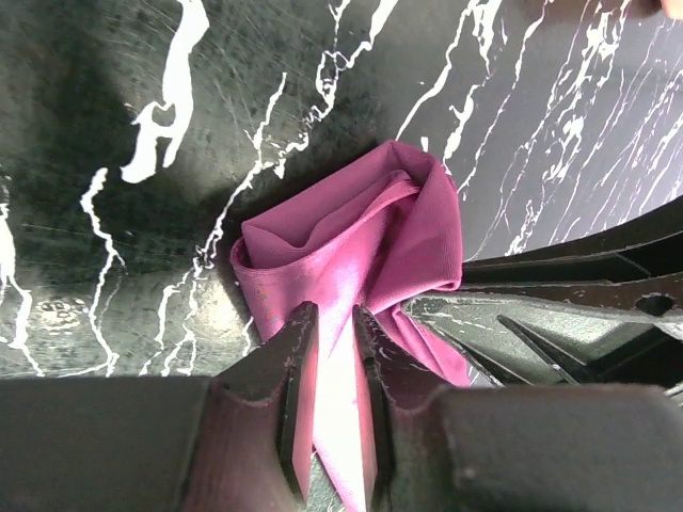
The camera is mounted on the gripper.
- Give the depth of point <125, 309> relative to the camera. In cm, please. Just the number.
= 13.3
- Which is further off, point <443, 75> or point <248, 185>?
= point <443, 75>
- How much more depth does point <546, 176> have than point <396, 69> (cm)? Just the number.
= 11.1
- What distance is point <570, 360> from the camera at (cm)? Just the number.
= 15.2
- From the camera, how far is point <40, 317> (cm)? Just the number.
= 11.8
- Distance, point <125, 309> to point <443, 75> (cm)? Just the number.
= 15.2
